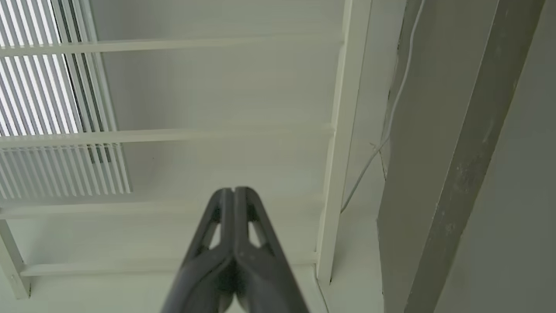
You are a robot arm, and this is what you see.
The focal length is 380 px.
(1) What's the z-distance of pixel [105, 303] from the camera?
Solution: 100 centimetres
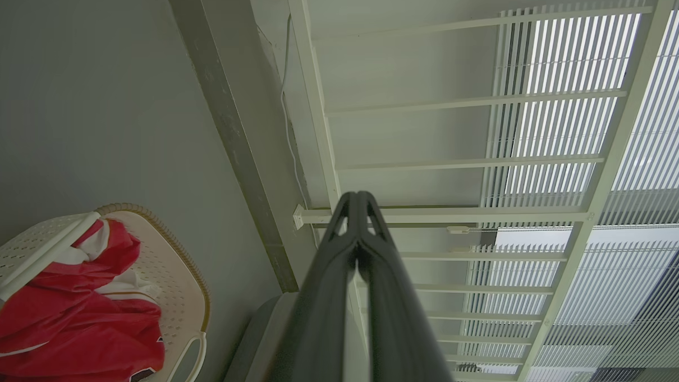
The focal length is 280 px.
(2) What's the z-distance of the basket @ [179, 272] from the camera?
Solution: 45 centimetres
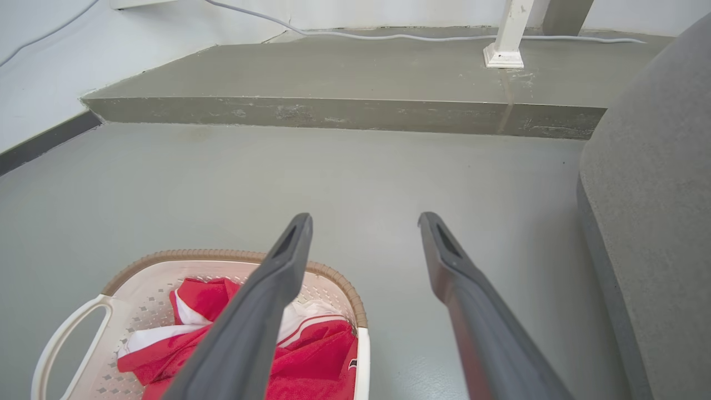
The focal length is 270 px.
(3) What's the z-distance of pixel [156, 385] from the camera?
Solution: 27 centimetres
